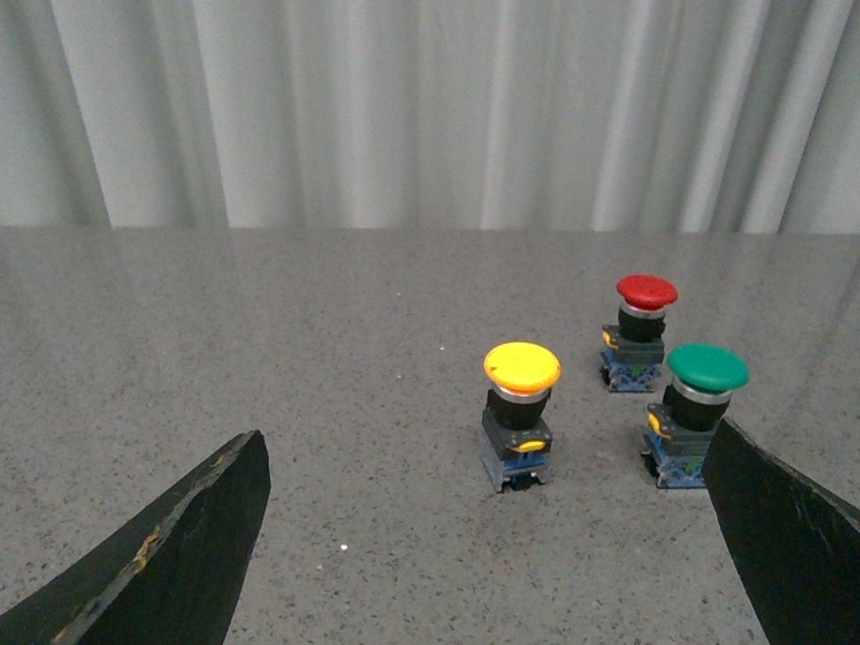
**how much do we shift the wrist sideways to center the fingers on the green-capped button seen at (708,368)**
Approximately 13.0 centimetres to the right.

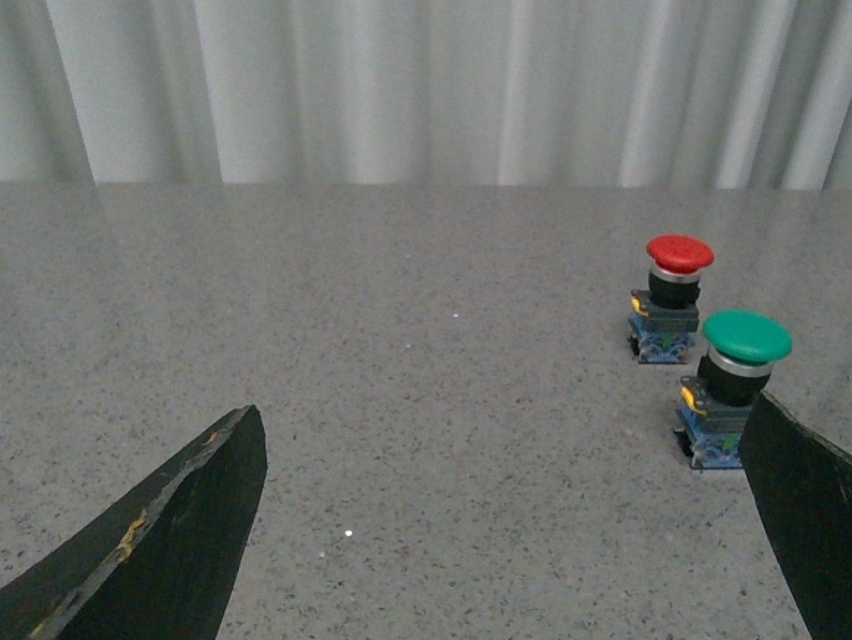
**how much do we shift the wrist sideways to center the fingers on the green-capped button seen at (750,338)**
Approximately 13.2 centimetres to the right.

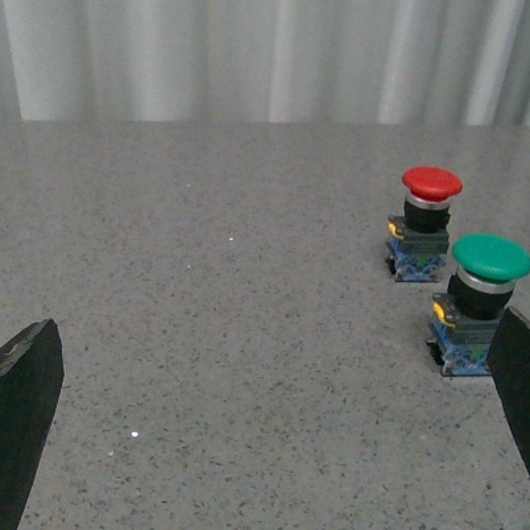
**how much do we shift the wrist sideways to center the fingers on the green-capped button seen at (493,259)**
Approximately 13.0 centimetres to the right.

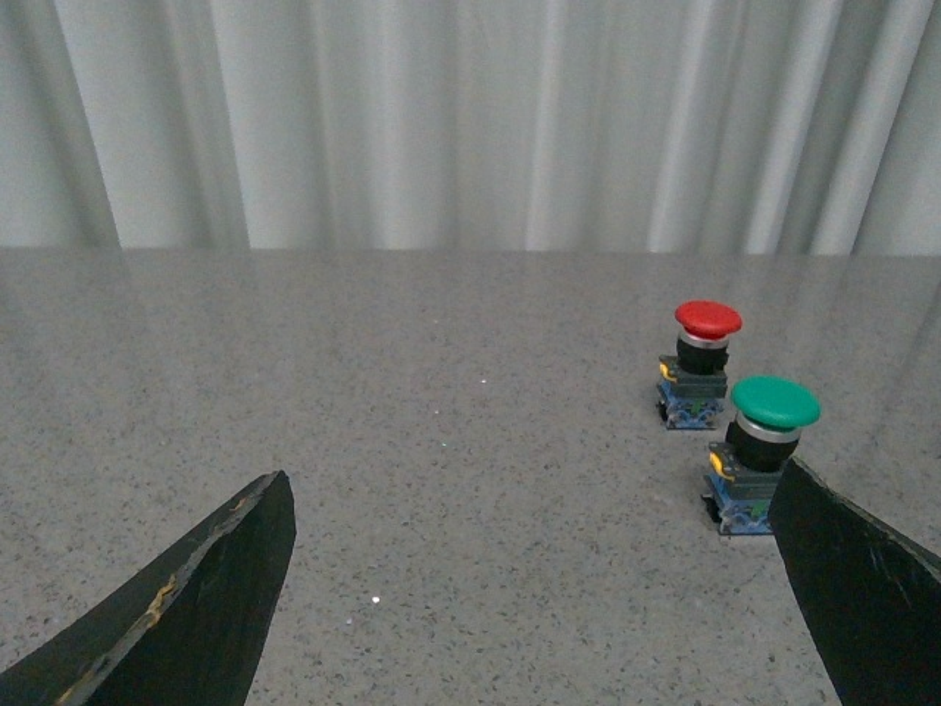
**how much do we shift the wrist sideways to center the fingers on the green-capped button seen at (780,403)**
Approximately 13.2 centimetres to the right.

